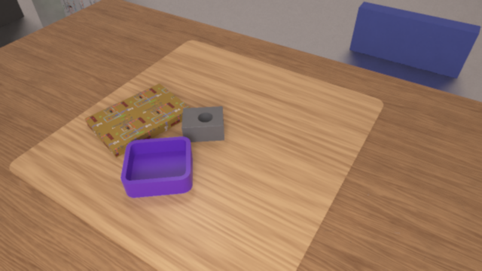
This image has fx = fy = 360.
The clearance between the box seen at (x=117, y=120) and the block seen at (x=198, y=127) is 0.5cm.
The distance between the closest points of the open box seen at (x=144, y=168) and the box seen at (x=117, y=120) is 1.4cm.
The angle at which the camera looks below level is 44°.
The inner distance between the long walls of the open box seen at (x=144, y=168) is 6.6cm.
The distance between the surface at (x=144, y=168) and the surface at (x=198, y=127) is 9.4cm.
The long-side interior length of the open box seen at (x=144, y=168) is 7.5cm.
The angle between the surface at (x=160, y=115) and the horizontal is 0°.
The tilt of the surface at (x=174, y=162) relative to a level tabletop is 0°.
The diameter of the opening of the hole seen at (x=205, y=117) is 2.2cm.
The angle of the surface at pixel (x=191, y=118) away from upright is 90°.
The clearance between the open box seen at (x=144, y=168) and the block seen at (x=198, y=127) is 1.6cm.
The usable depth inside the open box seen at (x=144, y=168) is 2.2cm.
